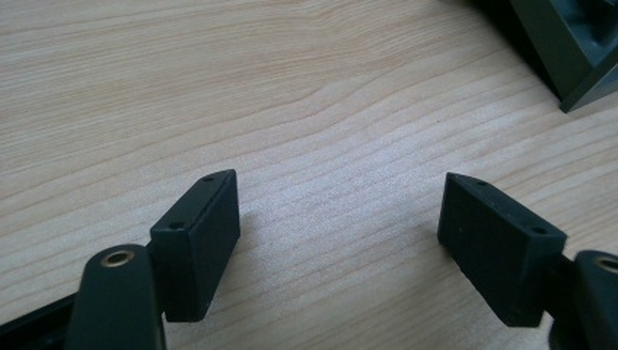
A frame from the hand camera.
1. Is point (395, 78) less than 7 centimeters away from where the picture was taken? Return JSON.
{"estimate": false}
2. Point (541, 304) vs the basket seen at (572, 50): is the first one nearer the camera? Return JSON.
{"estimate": true}
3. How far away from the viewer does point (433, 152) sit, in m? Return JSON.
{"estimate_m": 0.126}
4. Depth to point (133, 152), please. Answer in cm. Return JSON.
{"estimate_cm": 12.3}
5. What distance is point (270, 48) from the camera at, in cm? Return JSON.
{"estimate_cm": 15.2}
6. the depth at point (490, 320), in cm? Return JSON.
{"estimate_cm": 9.8}
